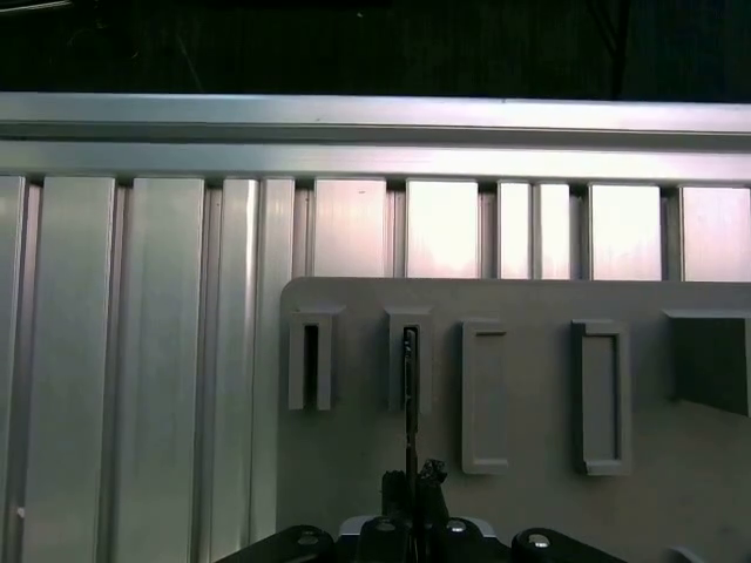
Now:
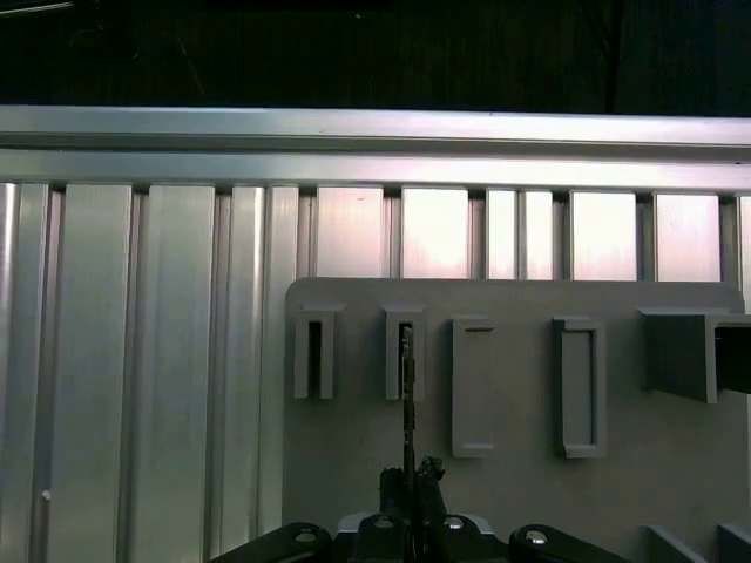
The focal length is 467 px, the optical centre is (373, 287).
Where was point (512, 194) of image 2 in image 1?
[525, 187]
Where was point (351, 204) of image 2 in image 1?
[351, 198]
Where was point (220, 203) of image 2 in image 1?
[210, 197]
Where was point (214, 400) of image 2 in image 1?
[202, 410]
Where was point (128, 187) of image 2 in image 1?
[111, 179]
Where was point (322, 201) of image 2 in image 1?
[319, 194]
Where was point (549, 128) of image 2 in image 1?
[566, 116]
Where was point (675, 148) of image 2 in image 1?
[702, 137]
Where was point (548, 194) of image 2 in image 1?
[565, 186]
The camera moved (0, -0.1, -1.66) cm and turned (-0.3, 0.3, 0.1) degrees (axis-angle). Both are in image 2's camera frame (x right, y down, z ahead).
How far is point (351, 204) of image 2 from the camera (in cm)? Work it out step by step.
Same point in image 1: (351, 198)
Lens distortion: small
Without the rotation = (351, 198) rotated by (0.3, -0.3, -0.1) degrees = (348, 195)
Parallax in y = 195 - 204 = -9 px, too small to triangulate
Estimated depth ~ 21.5 cm
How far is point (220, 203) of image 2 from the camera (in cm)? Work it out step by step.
Same point in image 1: (210, 197)
Lens distortion: small
Without the rotation = (210, 197) rotated by (0.3, -0.3, -0.1) degrees = (207, 195)
Parallax in x = 207 - 220 = -13 px
Pixels from centre = 207 - 373 = -166 px
Depth = (focal length * move right - pixels from centre * move ahead) / parallax = (467 * 0 - (-166) * (-1.66)) / (-13) = (0 - 275.56) / (-13) = -275.56 / (-13) = 21.2 cm
